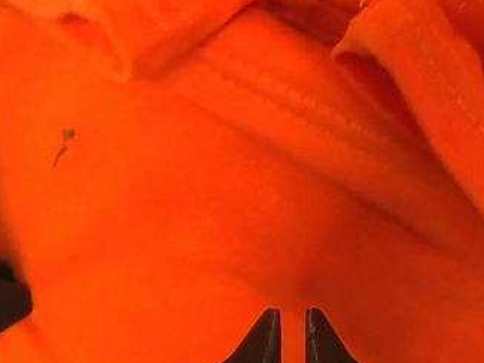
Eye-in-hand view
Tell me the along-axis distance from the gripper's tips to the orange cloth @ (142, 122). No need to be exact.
about 2 in

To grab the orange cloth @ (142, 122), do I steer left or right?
left

